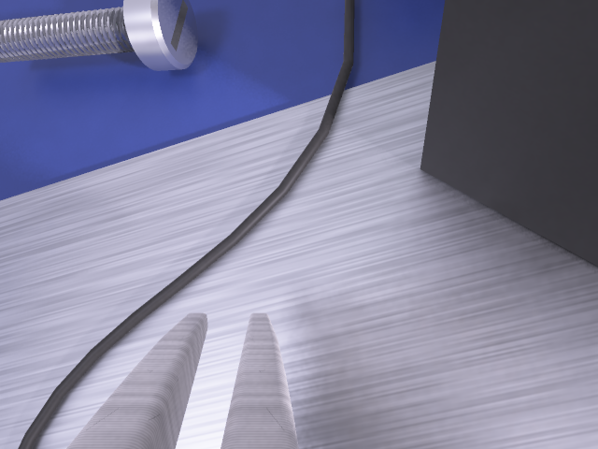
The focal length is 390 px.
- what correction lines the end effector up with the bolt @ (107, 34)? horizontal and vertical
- Left: 5.6 cm; up: 5.8 cm
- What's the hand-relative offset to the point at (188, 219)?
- Left: 2.2 cm; up: 0.1 cm; forward: 5.2 cm
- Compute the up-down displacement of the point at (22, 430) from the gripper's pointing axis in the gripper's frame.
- Down: 5.2 cm
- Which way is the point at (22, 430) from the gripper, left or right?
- Left
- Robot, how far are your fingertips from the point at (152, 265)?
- 5.5 cm
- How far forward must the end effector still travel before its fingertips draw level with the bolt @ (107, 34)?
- 9.3 cm
